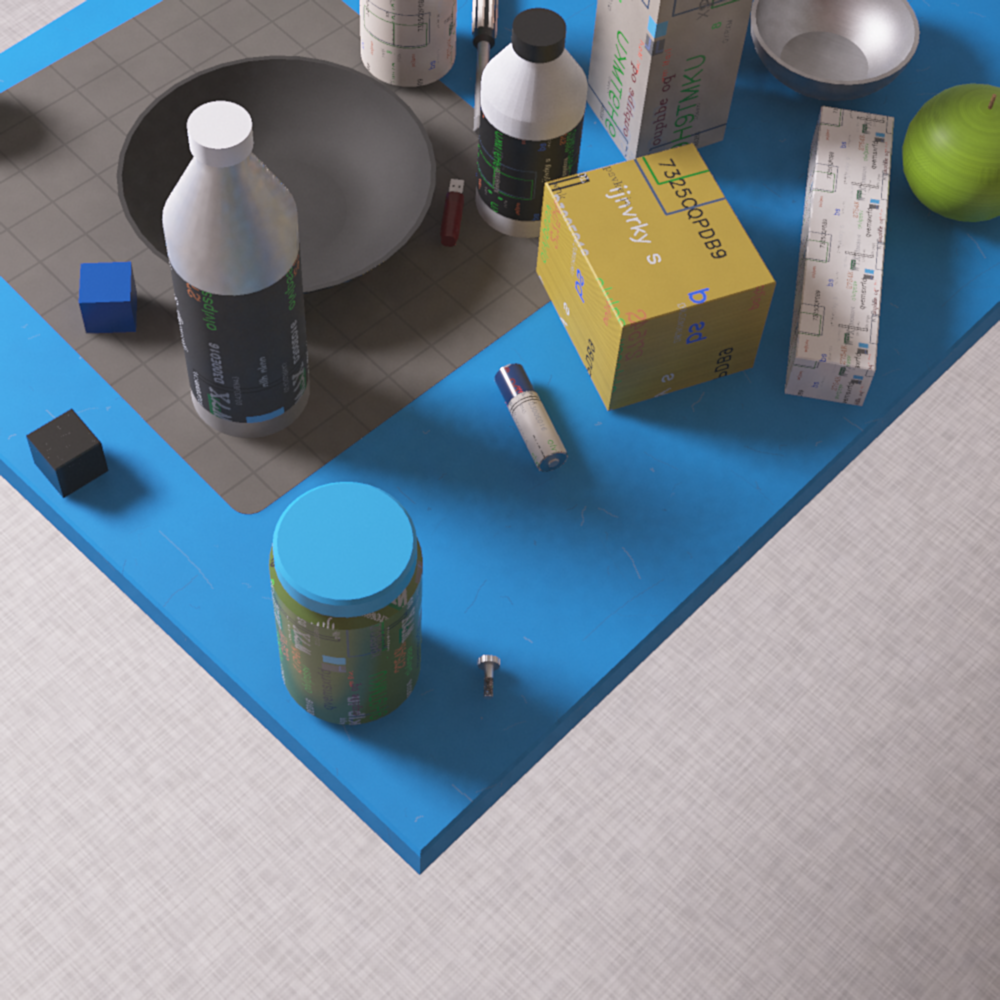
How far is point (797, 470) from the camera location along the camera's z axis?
1032mm

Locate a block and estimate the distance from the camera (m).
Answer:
[67, 453], 0.980 m

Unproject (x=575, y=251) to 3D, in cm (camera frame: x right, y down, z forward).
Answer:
(4.2, -13.8, 101.6)

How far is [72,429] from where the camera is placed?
989 mm

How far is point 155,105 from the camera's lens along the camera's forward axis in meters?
1.10

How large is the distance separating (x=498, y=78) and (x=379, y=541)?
0.32 m

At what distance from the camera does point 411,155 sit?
1.11 meters

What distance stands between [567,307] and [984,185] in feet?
0.85

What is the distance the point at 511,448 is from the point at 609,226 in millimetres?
135

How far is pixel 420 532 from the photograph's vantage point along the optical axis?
99.8 centimetres

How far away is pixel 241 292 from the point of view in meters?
0.92

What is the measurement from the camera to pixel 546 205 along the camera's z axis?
1041 mm

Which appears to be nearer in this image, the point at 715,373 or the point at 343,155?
the point at 715,373

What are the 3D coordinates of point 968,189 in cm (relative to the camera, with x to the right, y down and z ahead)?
(27.9, -18.5, 108.6)

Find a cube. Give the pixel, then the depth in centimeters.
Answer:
(108,297), 103.7 centimeters

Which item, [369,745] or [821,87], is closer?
[369,745]

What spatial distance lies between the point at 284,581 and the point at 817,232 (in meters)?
0.42

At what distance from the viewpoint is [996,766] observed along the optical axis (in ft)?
6.41
